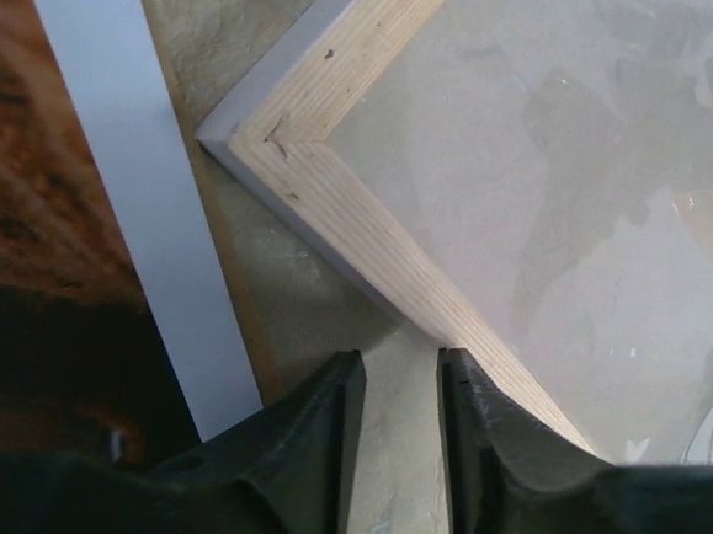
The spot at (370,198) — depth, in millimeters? I'd say 127 millimeters.
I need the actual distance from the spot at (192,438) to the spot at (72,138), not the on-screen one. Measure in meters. 0.072 meters or so.
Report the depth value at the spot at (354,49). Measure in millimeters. Depth: 120 millimeters.
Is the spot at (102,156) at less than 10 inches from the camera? Yes
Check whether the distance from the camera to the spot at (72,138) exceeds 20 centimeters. No
